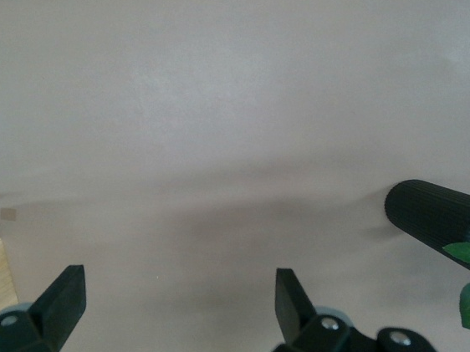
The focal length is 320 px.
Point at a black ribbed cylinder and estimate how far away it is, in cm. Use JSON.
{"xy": [428, 213], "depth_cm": 46.6}
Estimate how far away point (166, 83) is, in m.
0.564
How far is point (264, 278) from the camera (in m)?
0.599
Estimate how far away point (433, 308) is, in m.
0.597
